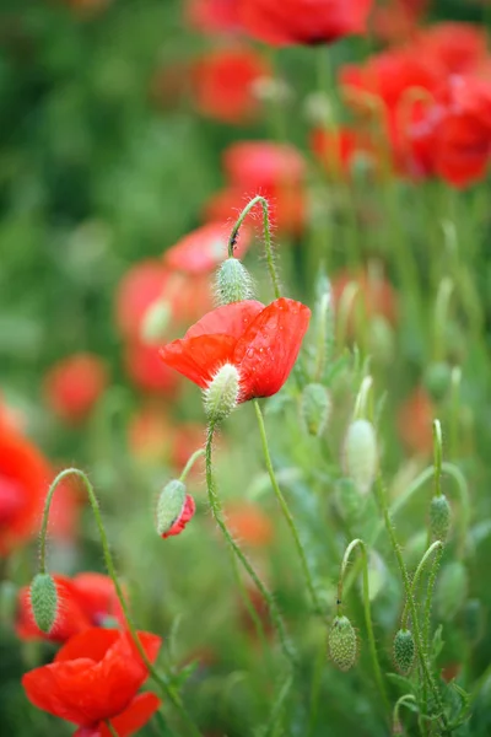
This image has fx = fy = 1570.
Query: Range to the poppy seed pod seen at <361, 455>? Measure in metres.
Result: 0.492 meters.
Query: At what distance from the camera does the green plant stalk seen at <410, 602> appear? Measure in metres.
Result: Approximately 0.477 meters.
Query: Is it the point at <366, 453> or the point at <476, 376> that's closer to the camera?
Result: The point at <366, 453>, by the look of it.
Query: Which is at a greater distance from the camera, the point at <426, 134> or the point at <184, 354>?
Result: Looks like the point at <426, 134>.
